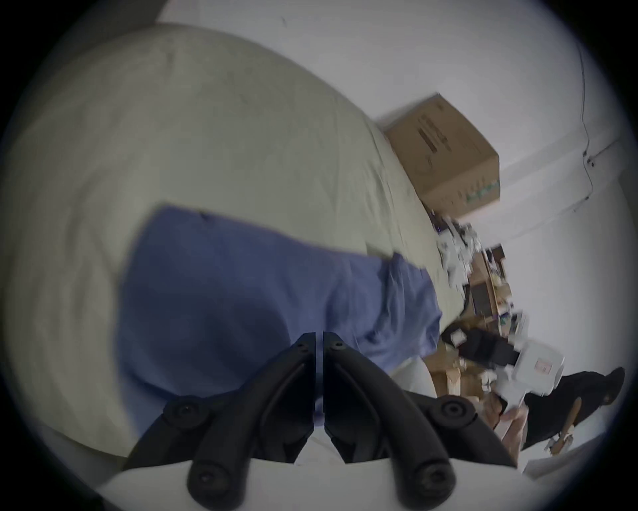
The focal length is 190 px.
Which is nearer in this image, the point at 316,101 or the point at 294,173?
the point at 294,173

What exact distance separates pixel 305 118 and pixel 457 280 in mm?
895

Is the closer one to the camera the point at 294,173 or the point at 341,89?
the point at 294,173

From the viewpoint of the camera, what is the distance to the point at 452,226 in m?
0.868

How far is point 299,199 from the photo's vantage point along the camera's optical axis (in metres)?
0.222

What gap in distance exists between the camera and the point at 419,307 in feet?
0.926

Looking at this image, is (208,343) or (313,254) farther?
(313,254)

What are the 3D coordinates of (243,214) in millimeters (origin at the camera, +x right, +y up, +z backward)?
(-70, 39, -162)

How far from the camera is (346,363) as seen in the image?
7.5cm

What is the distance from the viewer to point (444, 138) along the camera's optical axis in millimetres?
738

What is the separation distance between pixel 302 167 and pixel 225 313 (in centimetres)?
21.7

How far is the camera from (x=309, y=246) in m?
0.196

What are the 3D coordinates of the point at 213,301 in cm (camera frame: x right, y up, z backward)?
(-7.5, -3.2, -11.9)

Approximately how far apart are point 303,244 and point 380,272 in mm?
131

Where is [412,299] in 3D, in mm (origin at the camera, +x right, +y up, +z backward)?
(155, -72, -286)

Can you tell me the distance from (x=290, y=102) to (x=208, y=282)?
0.399 meters

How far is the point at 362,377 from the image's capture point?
65 millimetres

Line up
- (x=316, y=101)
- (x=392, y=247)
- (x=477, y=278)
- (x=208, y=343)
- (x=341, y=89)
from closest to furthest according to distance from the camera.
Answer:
(x=208, y=343) → (x=392, y=247) → (x=316, y=101) → (x=341, y=89) → (x=477, y=278)

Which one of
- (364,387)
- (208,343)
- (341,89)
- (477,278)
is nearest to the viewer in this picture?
(364,387)

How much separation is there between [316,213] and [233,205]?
107mm

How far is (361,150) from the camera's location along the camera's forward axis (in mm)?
471

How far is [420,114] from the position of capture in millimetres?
842

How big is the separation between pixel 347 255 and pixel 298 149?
18.0cm
